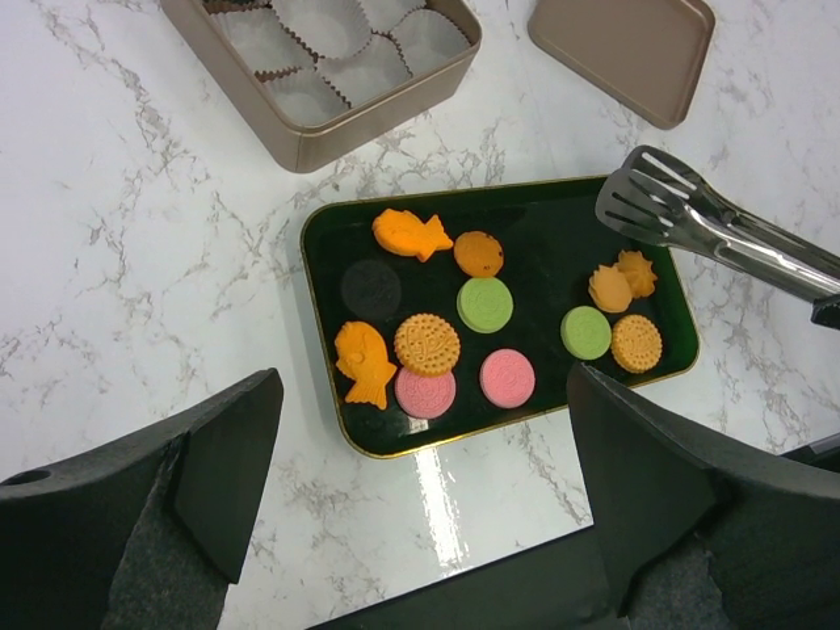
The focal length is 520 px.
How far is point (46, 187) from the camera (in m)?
0.334
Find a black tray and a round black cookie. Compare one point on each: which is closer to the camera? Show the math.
Black tray: at (549, 232), depth ≈ 44.0 cm
Round black cookie: at (372, 292), depth ≈ 36.8 cm
Compare the depths: 36.8 < 44.0
Answer: round black cookie
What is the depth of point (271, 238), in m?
0.371
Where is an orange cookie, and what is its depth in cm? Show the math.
Location: (479, 256)
Opposite edges: (454, 254), (503, 254)
Size in the image = 503 − 454 = 49 px
Real size ≈ 4.0 cm
Distance = focal length × real size ÷ size in the image = 520 × 4.0 ÷ 49 = 42.4 cm
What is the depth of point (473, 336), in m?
0.395
